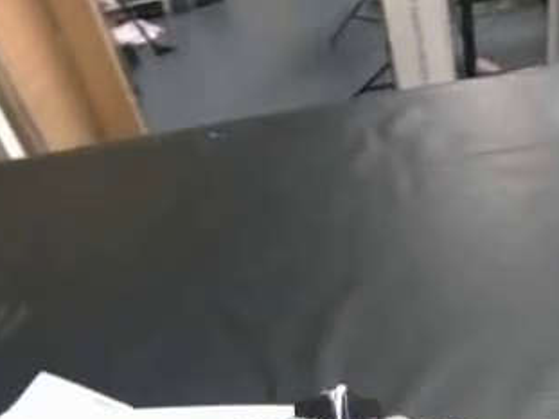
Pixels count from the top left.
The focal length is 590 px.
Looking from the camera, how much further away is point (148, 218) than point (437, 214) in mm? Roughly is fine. 85 mm
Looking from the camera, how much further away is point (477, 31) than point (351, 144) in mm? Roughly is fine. 2376 mm
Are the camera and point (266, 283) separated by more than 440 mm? Nope
